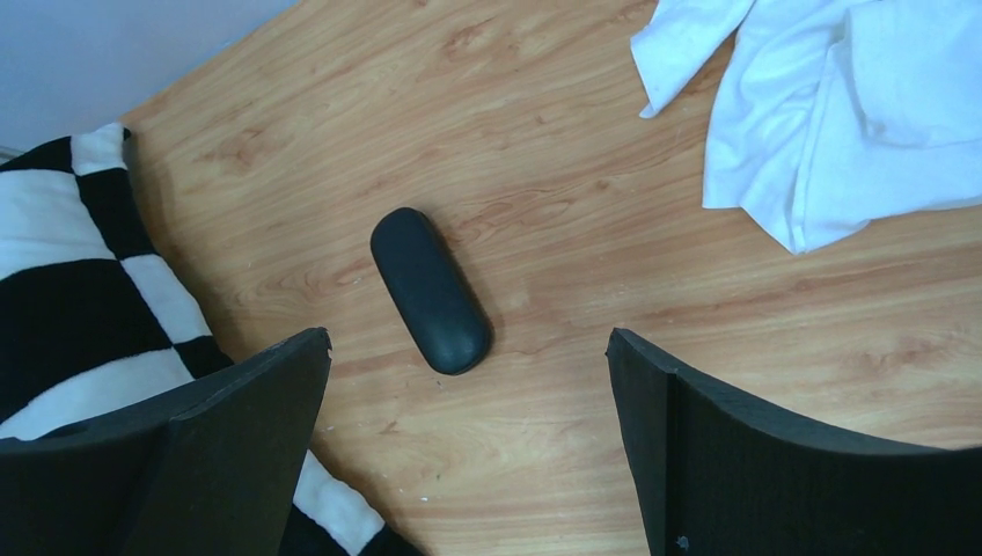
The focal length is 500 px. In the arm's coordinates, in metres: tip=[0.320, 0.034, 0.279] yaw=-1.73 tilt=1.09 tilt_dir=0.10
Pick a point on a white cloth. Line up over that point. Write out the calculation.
White cloth: pixel (843, 141)
Going straight down, the gripper lands at: (632, 351)
Error right in the image ~ 0.140 m
Error up in the image ~ 0.122 m
Image right, in the arm's axes = (cos(yaw), sin(yaw)) = (cos(-1.73), sin(-1.73)) = (-0.159, -0.987)
Image up, in the arm's axes = (-sin(yaw), cos(yaw)) = (0.987, -0.159)
Move = error right * image right + error up * image up = 0.140 * (-0.159, -0.987) + 0.122 * (0.987, -0.159) = (0.098, -0.158) m
New position = tip + move = (0.320, 0.034) + (0.098, -0.158) = (0.418, -0.124) m
Length of the move = sqrt(0.098**2 + (-0.158)**2) = 0.186 m
Lined up already (within 0.02 m)? 0.186 >= 0.02, so no
